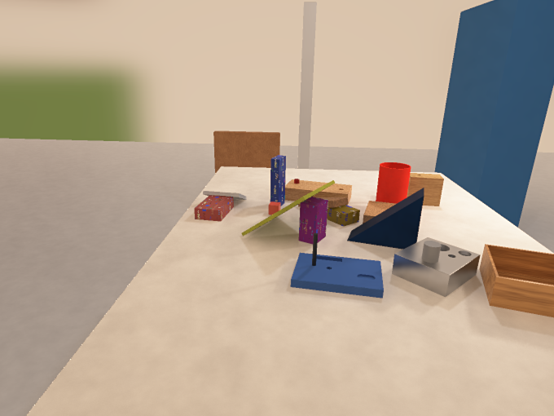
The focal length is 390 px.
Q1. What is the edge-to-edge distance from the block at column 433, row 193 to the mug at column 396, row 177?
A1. Roughly 1.2 cm.

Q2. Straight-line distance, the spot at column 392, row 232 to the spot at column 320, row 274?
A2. Roughly 20.0 cm.

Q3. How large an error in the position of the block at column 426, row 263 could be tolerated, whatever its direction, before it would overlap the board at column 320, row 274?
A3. Roughly 1.8 cm.

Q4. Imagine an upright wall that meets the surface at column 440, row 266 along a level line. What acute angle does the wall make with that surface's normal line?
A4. Roughly 1 deg.

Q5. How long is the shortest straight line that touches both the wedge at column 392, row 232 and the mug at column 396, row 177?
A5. Roughly 11.7 cm.

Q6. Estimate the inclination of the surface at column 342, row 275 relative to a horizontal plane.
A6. Roughly 0 deg.

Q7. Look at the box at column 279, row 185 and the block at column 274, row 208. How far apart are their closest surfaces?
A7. Roughly 2.0 cm.

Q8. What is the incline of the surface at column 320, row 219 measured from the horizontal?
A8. Roughly 90 deg.

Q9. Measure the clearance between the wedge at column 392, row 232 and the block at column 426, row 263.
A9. Roughly 2.1 cm.

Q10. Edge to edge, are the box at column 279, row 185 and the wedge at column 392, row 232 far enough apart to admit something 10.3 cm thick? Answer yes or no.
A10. Yes.

